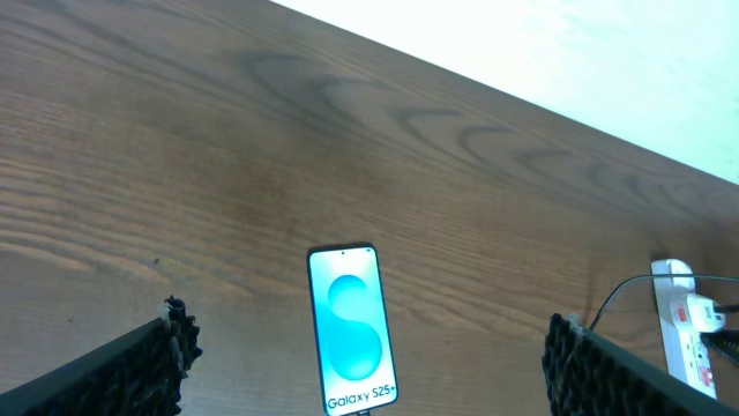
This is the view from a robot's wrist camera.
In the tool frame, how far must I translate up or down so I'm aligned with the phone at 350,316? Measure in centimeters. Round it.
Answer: Down 19 cm
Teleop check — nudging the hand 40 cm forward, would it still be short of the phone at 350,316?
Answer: Nope
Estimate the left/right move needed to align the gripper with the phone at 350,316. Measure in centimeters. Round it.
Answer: Left 2 cm
